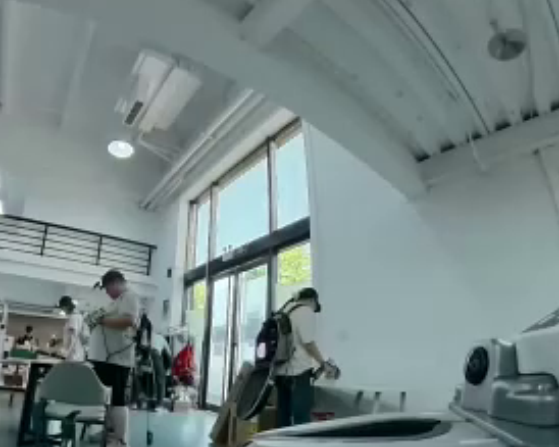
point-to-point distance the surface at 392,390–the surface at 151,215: 6.80 metres
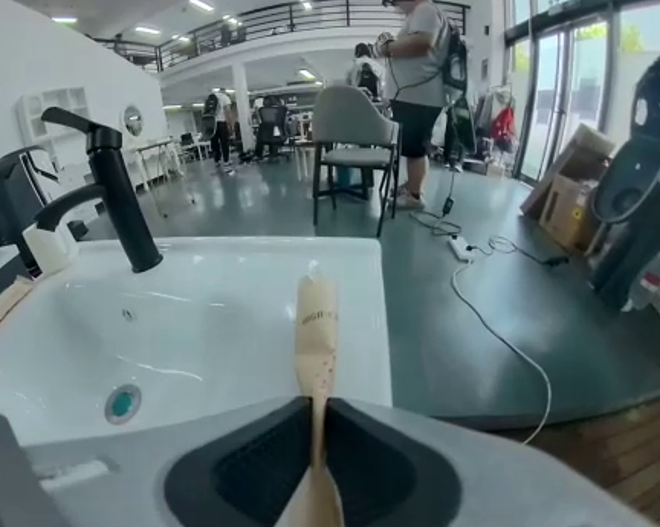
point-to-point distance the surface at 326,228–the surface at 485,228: 1.15 metres
